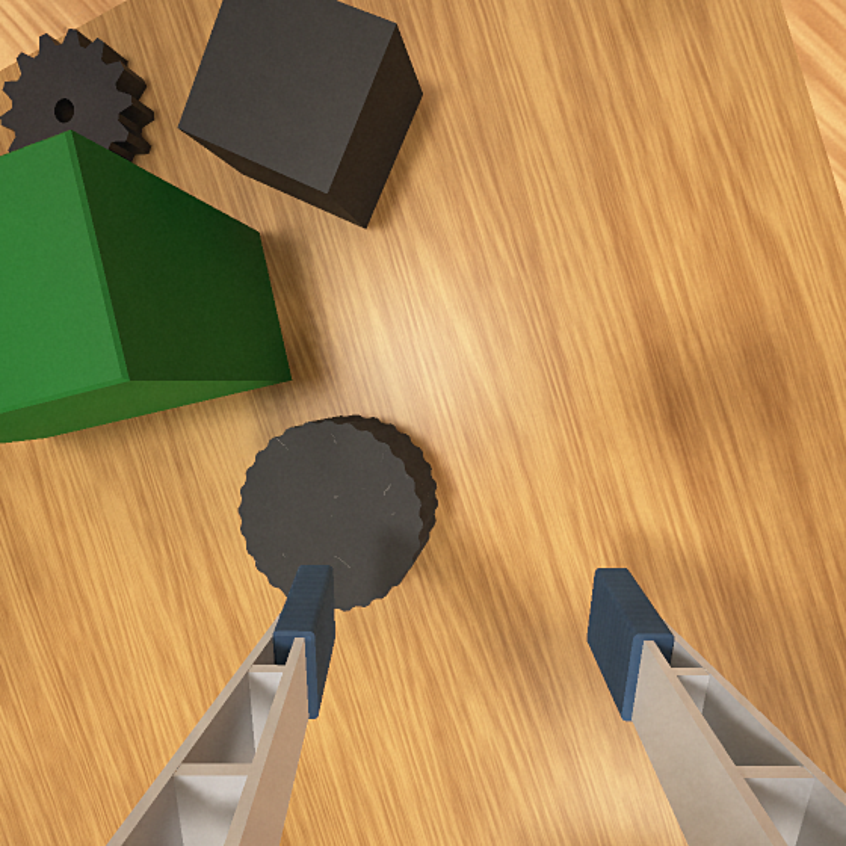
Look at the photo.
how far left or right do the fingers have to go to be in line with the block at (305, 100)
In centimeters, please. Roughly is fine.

3 centimeters left

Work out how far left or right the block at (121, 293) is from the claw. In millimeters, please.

63 millimeters left

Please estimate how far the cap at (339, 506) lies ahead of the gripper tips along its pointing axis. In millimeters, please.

About 33 millimeters

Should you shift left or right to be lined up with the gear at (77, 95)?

Left

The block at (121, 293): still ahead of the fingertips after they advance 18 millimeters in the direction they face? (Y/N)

N

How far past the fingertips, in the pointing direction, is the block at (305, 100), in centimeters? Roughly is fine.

About 5 centimeters

